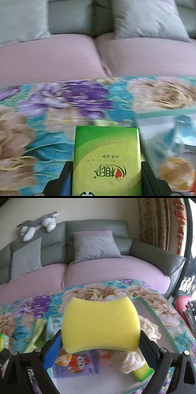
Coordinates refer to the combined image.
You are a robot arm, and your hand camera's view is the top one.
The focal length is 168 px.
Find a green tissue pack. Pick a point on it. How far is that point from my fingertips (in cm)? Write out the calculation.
Where the fingertips would meet: pixel (104, 167), depth ≈ 13.1 cm
Green tissue pack: pixel (107, 170), depth ≈ 10.4 cm
Forward = object depth - fingertip depth = 10.4 - 13.1 = -2.7 cm
Right of the fingertips ≈ 0.2 cm
Down from the fingertips ≈ -0.5 cm
Total distance = sqrt(forward^2 + right^2 + down^2) = sqrt((-2.7)^2 + 0.2^2 + (-0.5)^2) = 2.8 cm
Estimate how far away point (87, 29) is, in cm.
85.8
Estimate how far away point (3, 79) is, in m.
0.434
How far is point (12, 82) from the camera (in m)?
0.418
